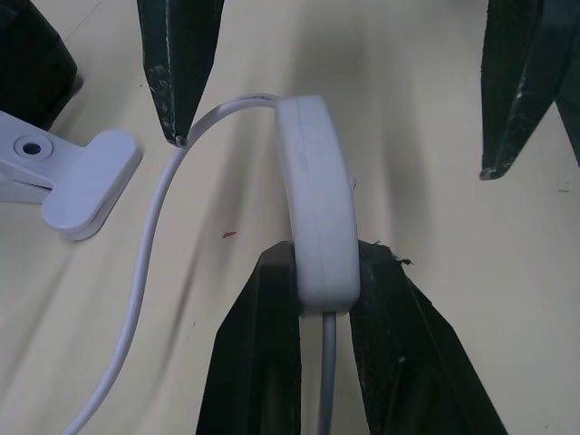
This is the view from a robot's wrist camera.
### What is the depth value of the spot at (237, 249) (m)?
about 0.175 meters

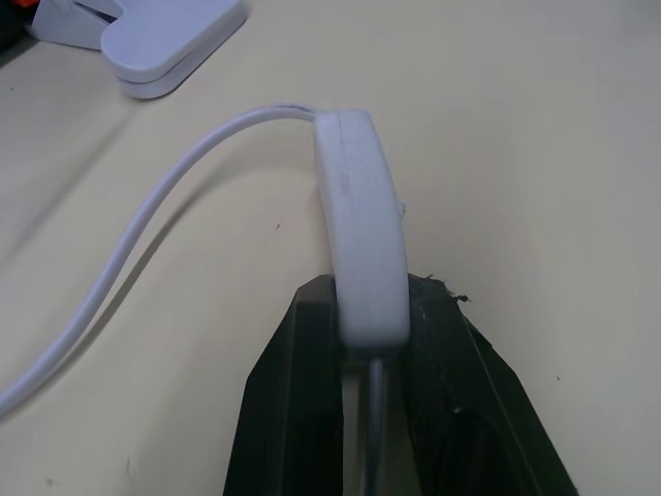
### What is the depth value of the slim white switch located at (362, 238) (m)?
about 0.078 meters

